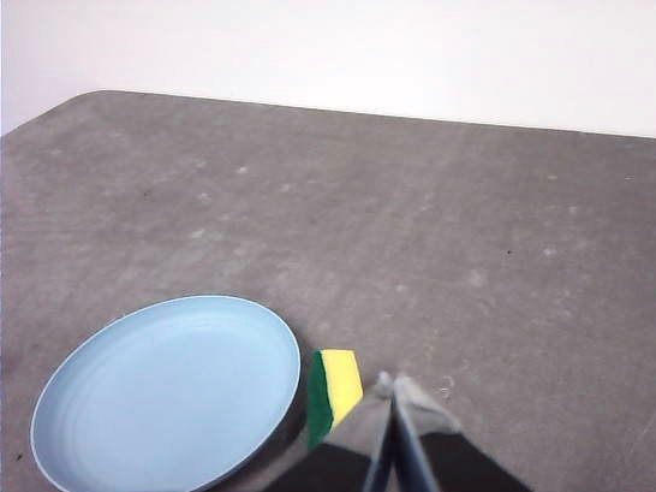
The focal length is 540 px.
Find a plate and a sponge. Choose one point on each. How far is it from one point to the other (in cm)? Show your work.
Plate: pixel (172, 396), depth ≈ 43.9 cm
Sponge: pixel (334, 391), depth ≈ 36.0 cm
Gap in the image plane ≈ 14.1 cm
Depth gap = 43.9 − 36.0 = 7.9 cm
Straight-line distance = √(gap in the image plane² + depth gap²) = √(14.1² + 7.9²) = 16.2 cm
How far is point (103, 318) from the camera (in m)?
0.518
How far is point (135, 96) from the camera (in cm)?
93.7
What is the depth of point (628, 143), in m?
0.714
